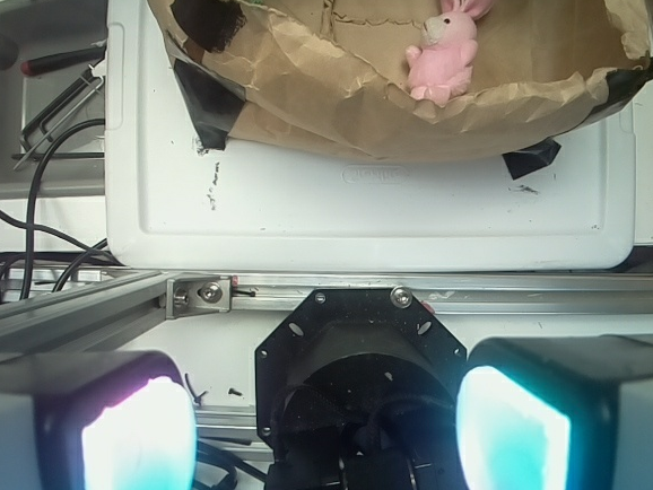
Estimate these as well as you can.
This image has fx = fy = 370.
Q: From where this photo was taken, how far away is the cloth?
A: not found
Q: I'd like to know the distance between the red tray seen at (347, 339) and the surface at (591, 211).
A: no red tray in this image
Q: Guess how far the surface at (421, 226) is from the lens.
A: 27.7 centimetres
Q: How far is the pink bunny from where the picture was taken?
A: 25.1 centimetres
